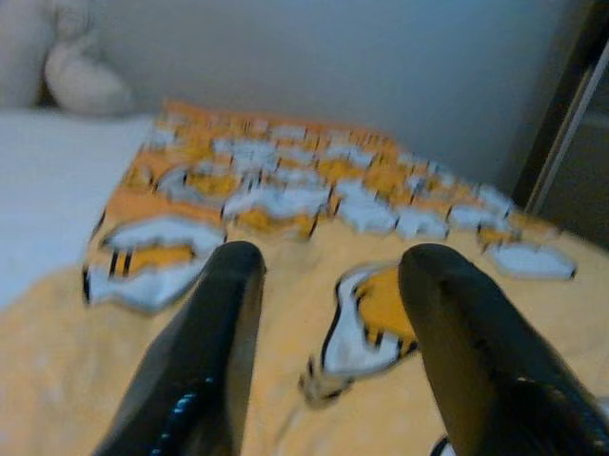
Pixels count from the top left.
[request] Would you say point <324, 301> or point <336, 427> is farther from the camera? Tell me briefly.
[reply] Point <324, 301> is further.
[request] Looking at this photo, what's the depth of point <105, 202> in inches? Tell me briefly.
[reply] Roughly 22.5 in.
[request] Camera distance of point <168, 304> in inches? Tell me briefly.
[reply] 13.4 in or so.
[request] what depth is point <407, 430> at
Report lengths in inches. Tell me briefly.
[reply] About 10.6 in.
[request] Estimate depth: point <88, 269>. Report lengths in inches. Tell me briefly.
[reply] About 13.9 in from the camera.
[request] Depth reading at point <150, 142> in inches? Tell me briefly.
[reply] It's roughly 34.4 in from the lens.
